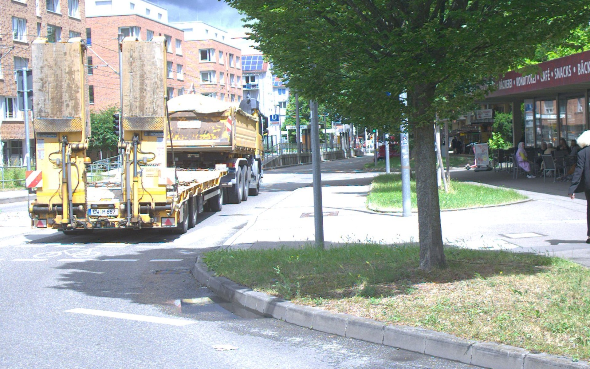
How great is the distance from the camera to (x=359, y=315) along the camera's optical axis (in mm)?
9186

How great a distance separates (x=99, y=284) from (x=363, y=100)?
14.8 feet

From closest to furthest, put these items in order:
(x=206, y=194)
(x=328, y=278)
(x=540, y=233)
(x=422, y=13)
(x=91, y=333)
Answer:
1. (x=91, y=333)
2. (x=422, y=13)
3. (x=328, y=278)
4. (x=540, y=233)
5. (x=206, y=194)

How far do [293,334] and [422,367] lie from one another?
178cm

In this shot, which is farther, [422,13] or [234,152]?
[234,152]

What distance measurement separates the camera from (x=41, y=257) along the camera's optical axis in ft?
53.9

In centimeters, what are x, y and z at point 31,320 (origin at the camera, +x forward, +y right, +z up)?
(1031, -256, -135)

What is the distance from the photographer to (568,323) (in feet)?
26.8

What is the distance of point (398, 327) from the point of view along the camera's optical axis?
8552 millimetres

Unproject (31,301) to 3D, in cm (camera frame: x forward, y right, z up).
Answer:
(1164, -290, -132)

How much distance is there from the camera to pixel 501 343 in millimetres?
7755

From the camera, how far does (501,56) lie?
35.4 ft

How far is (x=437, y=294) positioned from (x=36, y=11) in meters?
69.1

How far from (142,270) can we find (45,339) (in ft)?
17.3

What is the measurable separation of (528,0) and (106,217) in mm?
10112

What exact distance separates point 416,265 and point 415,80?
2.94 metres

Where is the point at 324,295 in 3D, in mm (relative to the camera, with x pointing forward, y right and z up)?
(10285, 313, -1116)

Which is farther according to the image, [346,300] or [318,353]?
[346,300]

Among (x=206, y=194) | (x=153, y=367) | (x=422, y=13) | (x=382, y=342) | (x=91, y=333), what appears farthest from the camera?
(x=206, y=194)

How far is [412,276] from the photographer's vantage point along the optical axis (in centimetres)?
1073

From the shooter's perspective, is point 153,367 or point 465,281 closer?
point 153,367

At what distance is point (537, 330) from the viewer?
8.12 m

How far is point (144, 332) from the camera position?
31.6ft
